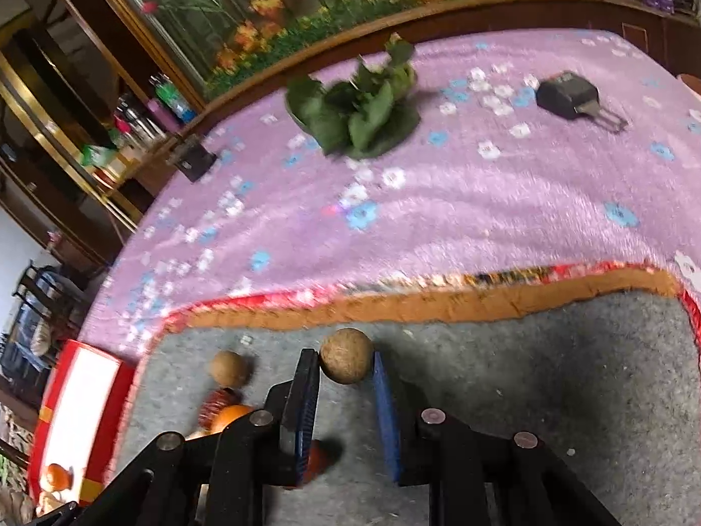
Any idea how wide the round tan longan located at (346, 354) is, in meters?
I'd put it at 0.021m.
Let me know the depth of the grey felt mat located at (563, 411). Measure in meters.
It's about 0.093m away.
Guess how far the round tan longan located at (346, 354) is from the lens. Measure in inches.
Estimated at 4.5in.
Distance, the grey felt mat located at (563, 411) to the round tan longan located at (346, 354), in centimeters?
Around 9.3cm, point to point.
